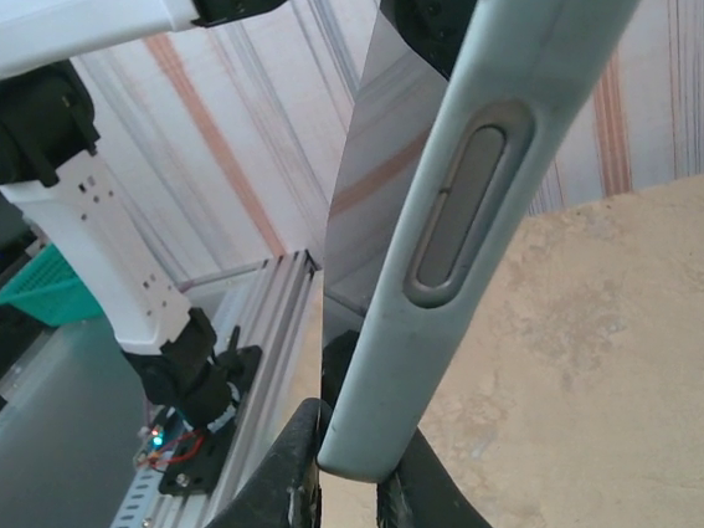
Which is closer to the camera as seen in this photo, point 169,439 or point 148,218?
point 169,439

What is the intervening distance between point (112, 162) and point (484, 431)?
676mm

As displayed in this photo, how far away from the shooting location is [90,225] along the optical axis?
0.39m

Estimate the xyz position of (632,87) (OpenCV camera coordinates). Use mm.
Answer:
(347, -218, 599)

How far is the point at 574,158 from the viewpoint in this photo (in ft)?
2.18

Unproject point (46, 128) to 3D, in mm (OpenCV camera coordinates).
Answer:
(-216, -96, 341)

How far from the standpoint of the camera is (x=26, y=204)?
0.37m

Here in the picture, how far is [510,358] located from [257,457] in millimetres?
280

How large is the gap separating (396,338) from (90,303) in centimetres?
97.8

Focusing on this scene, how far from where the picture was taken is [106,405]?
0.69 meters

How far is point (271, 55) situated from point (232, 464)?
19.67 inches

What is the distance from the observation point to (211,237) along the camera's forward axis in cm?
83.7

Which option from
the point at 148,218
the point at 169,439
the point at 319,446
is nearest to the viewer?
the point at 319,446

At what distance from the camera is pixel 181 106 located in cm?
69.5

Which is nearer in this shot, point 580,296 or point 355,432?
point 355,432

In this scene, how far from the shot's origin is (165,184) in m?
0.78

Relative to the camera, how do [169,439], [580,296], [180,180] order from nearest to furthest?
[580,296]
[169,439]
[180,180]

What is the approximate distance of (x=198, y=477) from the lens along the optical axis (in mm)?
512

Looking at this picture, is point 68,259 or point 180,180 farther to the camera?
point 180,180

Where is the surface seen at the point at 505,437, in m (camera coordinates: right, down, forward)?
(0.132, 0.149, 0.422)

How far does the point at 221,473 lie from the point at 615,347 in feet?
1.35

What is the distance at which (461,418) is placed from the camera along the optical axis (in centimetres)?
45.4

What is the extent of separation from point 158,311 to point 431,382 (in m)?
0.46
